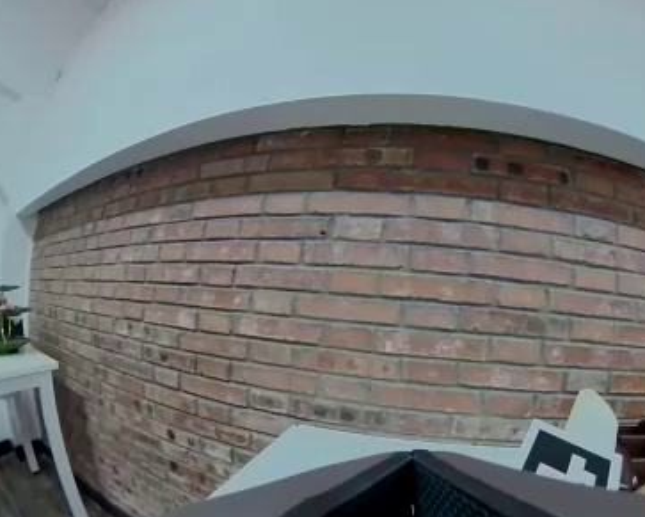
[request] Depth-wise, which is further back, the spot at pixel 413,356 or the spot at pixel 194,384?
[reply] The spot at pixel 194,384
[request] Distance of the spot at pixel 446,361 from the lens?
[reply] 470 mm
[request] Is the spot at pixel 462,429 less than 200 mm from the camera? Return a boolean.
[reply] False
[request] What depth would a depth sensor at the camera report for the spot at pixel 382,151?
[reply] 618 mm
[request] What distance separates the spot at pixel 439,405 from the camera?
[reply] 453 mm
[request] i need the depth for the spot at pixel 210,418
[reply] 657 mm
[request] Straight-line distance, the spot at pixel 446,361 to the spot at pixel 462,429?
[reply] 156 mm
